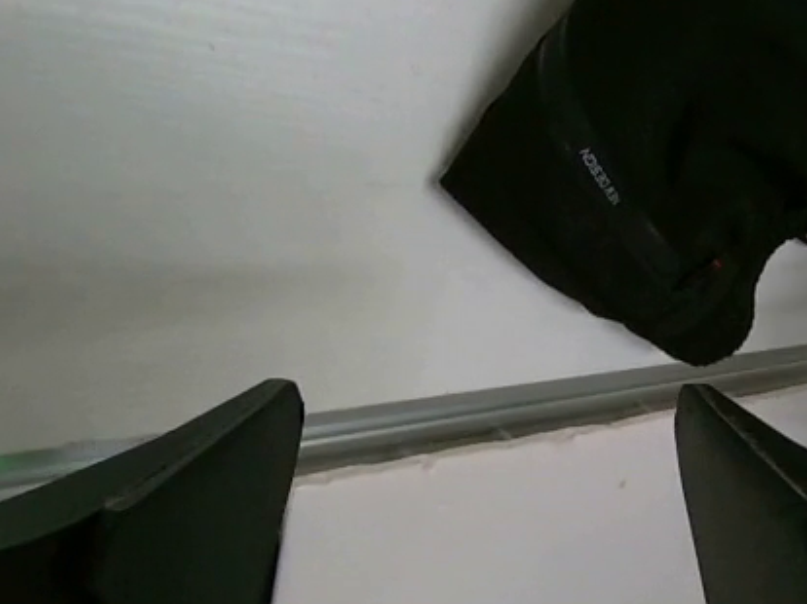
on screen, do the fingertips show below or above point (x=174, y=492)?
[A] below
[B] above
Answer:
[B] above
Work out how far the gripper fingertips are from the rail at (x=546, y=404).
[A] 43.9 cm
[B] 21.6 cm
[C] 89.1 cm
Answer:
[B] 21.6 cm
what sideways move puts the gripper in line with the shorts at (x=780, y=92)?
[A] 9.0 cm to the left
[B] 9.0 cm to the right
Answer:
[B] 9.0 cm to the right
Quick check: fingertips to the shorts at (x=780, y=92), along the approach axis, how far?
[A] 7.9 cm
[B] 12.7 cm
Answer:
[B] 12.7 cm
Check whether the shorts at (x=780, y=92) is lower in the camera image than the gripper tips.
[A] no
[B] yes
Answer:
[A] no
